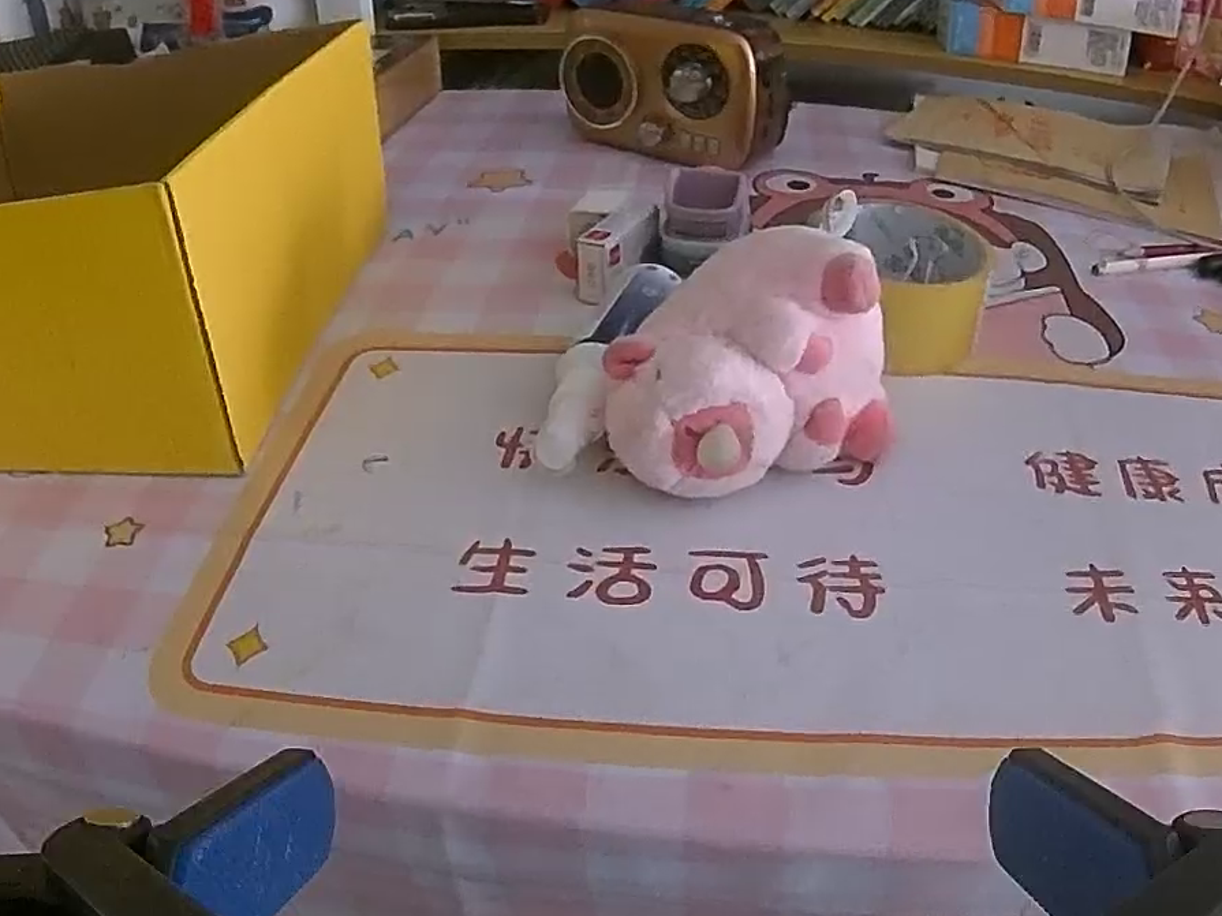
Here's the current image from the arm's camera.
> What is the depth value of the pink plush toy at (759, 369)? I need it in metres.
approx. 0.324 meters
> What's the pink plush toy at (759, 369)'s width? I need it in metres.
approx. 0.095 meters
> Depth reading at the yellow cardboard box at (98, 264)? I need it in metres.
approx. 0.299 meters
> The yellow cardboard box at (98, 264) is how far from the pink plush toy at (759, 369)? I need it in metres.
approx. 0.224 meters
